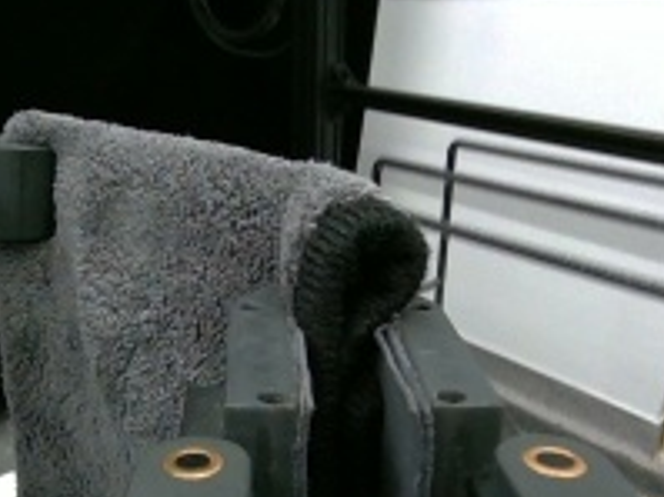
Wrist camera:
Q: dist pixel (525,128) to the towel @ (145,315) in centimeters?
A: 115.2cm
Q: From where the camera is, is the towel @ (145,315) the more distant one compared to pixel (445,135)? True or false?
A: false
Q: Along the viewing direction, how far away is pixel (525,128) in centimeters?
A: 122.9cm
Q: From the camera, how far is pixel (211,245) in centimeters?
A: 13.7cm
